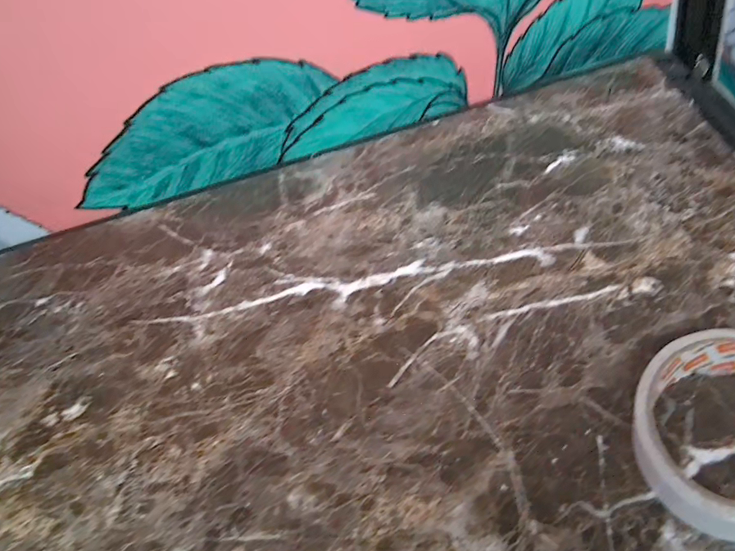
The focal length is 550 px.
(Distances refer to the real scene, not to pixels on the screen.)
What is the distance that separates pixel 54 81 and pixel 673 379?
0.471m

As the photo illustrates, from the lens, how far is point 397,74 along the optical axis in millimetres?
487

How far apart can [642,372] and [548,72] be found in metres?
0.318

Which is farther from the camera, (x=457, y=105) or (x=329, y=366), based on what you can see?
(x=457, y=105)

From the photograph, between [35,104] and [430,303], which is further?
[35,104]

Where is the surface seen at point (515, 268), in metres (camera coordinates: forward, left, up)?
(0.339, -0.095, 0.004)

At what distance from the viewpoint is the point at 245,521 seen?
0.291 metres

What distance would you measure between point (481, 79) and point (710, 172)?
22.2 centimetres

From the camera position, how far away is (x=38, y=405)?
1.282 ft

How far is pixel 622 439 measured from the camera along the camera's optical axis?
245 mm

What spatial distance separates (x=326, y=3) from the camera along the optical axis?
0.452 m

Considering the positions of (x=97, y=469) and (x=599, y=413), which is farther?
(x=97, y=469)

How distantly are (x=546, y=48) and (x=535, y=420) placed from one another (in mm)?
339

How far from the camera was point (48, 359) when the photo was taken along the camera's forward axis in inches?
16.35

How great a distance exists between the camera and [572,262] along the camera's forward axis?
12.88 inches

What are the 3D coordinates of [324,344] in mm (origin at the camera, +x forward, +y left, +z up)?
(349, 22, -40)

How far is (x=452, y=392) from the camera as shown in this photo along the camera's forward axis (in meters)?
0.297

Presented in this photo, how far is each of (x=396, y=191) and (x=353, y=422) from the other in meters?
0.178

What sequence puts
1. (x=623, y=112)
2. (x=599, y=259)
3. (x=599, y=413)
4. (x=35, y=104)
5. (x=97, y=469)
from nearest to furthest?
1. (x=599, y=413)
2. (x=599, y=259)
3. (x=97, y=469)
4. (x=623, y=112)
5. (x=35, y=104)

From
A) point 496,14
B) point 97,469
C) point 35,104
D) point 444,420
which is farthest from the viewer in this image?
point 35,104

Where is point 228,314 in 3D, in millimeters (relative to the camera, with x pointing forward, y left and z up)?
(391, 85, -26)

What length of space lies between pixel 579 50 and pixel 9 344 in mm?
485

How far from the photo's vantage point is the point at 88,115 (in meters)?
0.497
